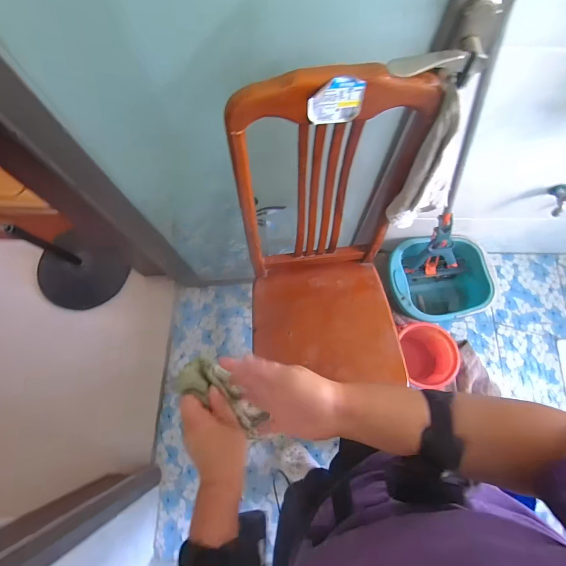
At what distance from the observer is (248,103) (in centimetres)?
47.4

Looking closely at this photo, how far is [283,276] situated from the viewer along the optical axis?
938 millimetres

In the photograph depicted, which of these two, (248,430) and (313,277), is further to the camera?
(313,277)

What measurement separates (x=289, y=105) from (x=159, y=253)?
0.971 m

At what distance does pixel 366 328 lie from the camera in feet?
2.970

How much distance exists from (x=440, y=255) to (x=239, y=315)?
2.679 ft

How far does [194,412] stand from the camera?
1.310 ft

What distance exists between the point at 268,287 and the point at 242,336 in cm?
47.6

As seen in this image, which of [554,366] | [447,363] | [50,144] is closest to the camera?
[50,144]

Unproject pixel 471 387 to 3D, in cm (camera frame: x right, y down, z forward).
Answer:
(67.7, 37.6, 118.2)

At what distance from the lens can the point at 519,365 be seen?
4.172ft

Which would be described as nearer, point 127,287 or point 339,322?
point 339,322

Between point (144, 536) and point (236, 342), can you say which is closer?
point (144, 536)

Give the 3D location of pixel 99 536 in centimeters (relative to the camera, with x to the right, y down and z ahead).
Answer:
(-45.4, 62.6, 81.1)

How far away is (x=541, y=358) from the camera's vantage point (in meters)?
1.277

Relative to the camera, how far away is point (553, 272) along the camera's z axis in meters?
1.375

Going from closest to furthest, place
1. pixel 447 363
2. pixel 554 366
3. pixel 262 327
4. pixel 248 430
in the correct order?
pixel 248 430 → pixel 262 327 → pixel 447 363 → pixel 554 366

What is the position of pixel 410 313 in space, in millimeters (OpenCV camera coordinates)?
(462, 110, 1186)

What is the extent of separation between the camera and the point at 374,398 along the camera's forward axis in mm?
325

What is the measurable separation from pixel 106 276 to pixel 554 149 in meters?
1.729

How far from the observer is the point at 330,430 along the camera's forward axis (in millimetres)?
336

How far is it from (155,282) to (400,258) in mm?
1013

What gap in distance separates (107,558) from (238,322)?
79.3cm
